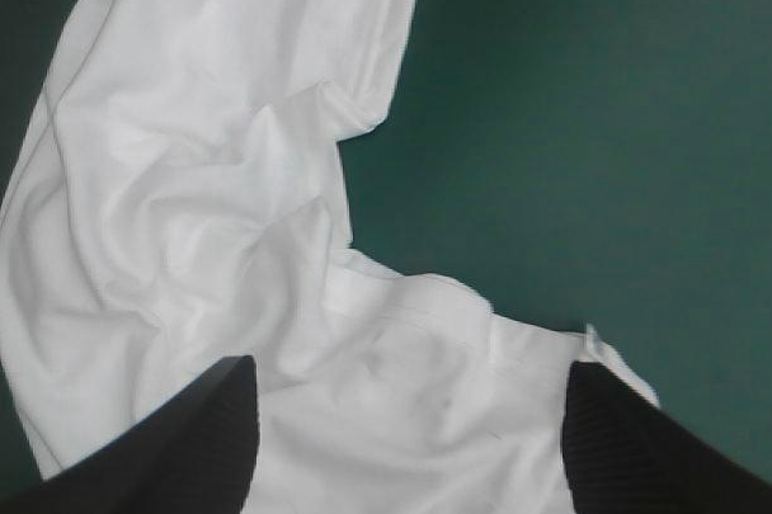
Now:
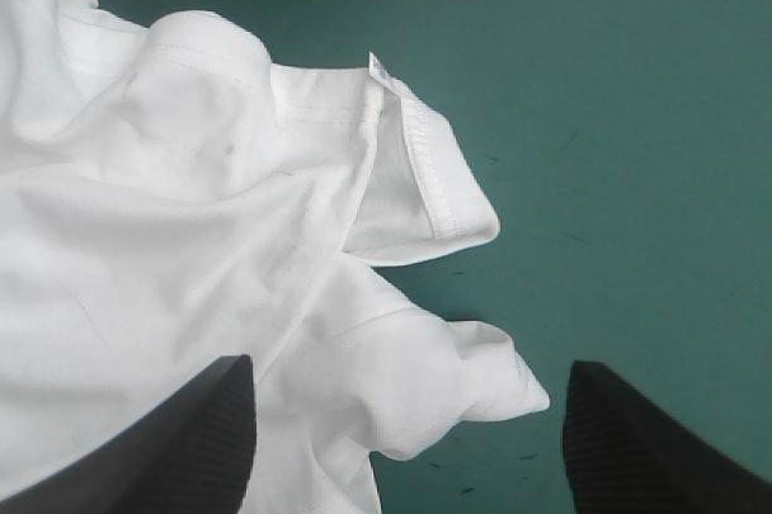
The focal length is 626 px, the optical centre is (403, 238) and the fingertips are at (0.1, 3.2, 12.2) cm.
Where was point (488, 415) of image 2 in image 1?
out of view
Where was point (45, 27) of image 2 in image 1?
[317, 283]
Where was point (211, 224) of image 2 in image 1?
[422, 475]
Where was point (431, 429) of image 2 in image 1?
out of view
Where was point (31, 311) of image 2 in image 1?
out of view
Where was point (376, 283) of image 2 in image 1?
out of view
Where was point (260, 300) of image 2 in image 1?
out of view
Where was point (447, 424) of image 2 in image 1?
out of view
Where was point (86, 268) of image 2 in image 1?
[307, 485]
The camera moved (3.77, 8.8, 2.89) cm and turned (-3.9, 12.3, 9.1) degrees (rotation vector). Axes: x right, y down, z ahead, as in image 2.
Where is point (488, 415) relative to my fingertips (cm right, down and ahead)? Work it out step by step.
Match in image 1: out of view, so can't triangulate
Depth by eye ≈ 26.3 cm
Right of the camera = (x − centre x) × depth / focal length = (488 − 403) × 26.3 / 626 = 3.6 cm
Down from the camera = (y − centre y) × depth / focal length = (415 − 238) × 26.3 / 626 = 7.4 cm
From the fingertips = (right, down, depth) − fingertips = (3.6, 7.4, 26.3) − (0.1, 3.2, 12.2) = (3.5, 4.2, 14.1) cm
Would closing now pinch that exact spot? no
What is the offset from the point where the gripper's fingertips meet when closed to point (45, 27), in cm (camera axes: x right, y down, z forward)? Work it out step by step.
Match in image 1: (317, 283)
Lens distortion: small
With the camera's turn undone = (317, 283) rotated by (3.9, -12.3, -9.1) degrees = (180, 266)
Disparity in y = 266 − 27 = 239 px
Pixels from centre = 266 − 238 = 28 px
Depth = (focal length × move down − pixels from centre × move ahead) / disparity = (626 × 8.8 − 28 × 2.89) / 239 = (5508.8 − 80.92) / 239 = 5427.88 / 239 = 22.7 cm
Right of the camera = (x − centre x) × depth / focal length = (45 − 403) × 22.7 / 626 = -13.0 cm
Down from the camera = (y − centre y) × depth / focal length = (27 − 238) × 22.7 / 626 = -7.7 cm
From the fingertips = (right, down, depth) − fingertips = (-13.0, -7.7, 22.7) − (0.1, 3.2, 12.2) = (-13.1, -10.9, 10.5) cm
Would closing now pinch that exact spot? no
